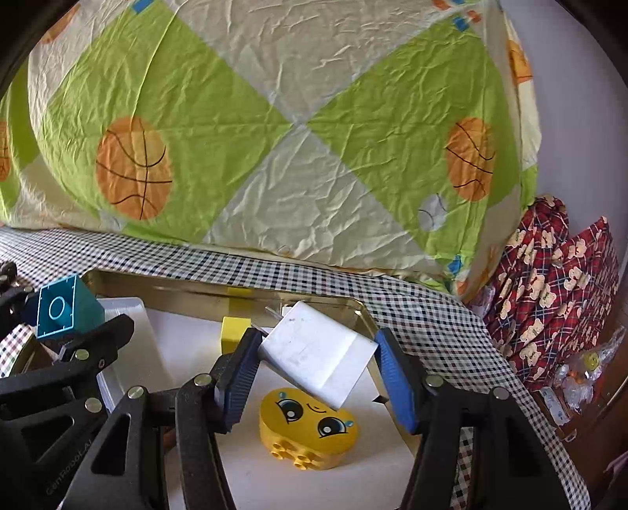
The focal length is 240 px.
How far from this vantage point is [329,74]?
0.823ft

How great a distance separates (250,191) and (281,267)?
0.404 feet

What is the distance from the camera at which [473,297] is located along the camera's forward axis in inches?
20.40

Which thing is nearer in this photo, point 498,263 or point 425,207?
point 425,207

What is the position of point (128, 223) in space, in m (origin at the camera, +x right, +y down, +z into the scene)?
(-0.310, -0.077, 0.305)

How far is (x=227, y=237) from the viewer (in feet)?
1.123

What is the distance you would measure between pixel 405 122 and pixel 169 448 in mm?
453

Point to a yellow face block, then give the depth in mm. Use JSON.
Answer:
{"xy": [308, 430], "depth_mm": 118}

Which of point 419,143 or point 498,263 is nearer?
point 419,143

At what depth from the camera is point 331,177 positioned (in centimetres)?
32.2

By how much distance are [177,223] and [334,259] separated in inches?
9.93

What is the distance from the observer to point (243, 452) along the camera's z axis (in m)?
0.119

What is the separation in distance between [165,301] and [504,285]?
0.654 m

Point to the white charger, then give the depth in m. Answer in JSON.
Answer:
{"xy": [318, 357], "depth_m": 0.104}

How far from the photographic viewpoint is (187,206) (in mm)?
302

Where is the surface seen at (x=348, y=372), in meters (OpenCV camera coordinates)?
(0.014, 0.045, 0.099)

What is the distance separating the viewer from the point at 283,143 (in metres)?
0.289

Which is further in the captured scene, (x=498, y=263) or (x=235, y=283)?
(x=498, y=263)

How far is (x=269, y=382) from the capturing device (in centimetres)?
17.9
